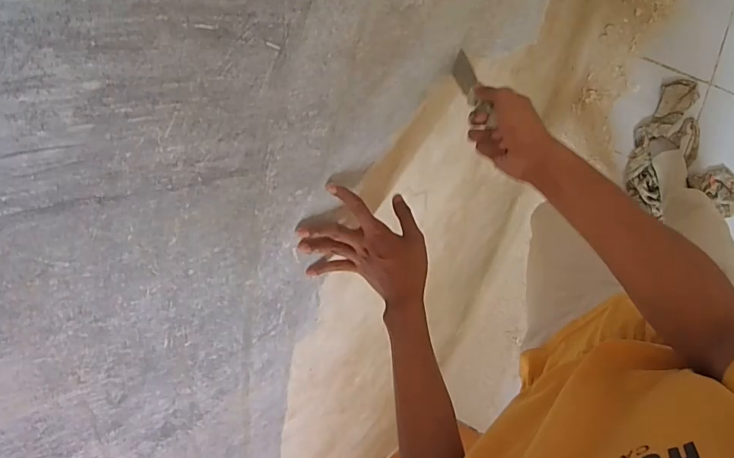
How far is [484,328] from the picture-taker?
1732 mm

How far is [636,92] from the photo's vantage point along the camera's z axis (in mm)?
1178

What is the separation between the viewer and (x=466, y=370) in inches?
69.58

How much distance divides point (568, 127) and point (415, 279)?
100.9cm

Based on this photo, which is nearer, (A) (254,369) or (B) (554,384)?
(B) (554,384)

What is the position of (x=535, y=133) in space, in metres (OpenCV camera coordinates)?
(0.165, -0.092, 0.433)

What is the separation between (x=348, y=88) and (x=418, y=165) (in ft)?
0.805

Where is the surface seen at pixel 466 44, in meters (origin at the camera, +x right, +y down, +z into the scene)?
(0.132, -0.251, 0.595)

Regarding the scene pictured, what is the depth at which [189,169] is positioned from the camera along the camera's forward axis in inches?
13.51

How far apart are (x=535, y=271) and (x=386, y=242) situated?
0.366m

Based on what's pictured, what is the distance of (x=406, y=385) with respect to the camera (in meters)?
0.507

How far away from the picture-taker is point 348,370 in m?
0.867

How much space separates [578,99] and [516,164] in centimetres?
100.4

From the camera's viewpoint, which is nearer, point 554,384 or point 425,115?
point 554,384

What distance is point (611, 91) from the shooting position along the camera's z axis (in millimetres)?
1230

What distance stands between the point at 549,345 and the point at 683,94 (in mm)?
989

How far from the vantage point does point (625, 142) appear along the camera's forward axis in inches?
48.48

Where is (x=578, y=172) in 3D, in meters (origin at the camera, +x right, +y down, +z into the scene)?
(0.199, -0.050, 0.411)

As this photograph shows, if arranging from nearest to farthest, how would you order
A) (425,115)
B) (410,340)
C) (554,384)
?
(554,384)
(410,340)
(425,115)

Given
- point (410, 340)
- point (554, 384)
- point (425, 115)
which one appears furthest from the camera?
point (425, 115)

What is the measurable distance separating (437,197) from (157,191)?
0.532 meters

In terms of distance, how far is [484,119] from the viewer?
1.652 feet

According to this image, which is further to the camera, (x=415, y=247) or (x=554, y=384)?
(x=415, y=247)
